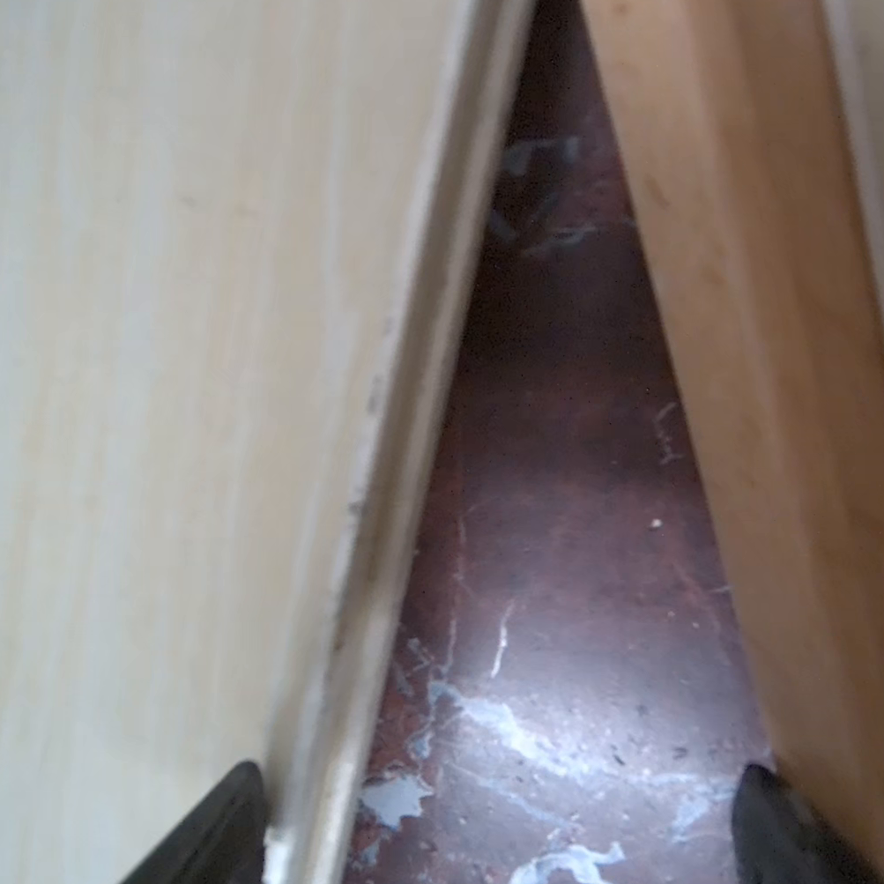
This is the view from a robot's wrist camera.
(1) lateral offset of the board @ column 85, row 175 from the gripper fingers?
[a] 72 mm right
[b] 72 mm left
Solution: b
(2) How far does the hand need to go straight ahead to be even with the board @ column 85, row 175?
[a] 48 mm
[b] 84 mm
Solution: a
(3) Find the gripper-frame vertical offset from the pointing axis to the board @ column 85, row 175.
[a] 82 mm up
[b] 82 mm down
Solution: a
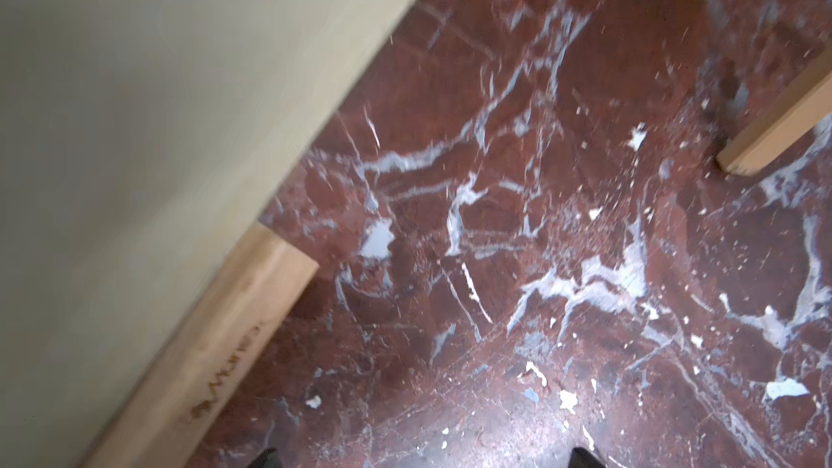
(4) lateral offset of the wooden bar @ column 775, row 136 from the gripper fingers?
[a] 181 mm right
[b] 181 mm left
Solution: a
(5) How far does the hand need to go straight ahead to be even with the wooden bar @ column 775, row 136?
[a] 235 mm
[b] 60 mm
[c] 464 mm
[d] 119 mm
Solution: d
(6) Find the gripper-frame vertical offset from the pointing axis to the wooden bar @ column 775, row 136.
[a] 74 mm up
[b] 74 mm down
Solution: a
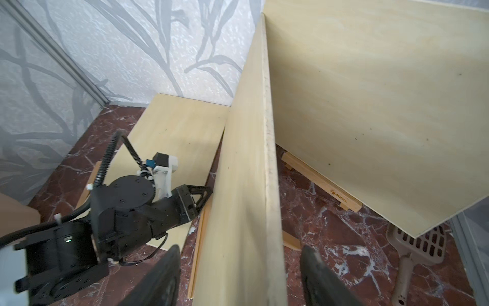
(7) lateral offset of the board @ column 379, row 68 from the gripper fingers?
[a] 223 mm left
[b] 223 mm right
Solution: b
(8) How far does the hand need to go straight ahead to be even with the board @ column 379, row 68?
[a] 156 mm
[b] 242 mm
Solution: b
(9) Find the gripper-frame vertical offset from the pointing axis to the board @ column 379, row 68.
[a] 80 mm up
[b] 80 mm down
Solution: a
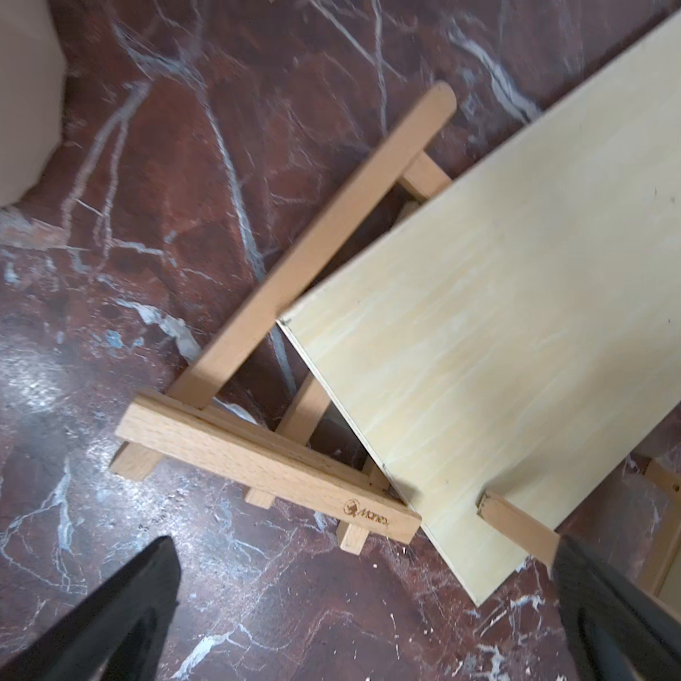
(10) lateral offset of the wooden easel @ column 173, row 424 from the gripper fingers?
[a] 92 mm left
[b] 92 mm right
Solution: a
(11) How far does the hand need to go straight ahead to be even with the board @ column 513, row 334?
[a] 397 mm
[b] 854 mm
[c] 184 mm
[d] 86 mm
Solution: c
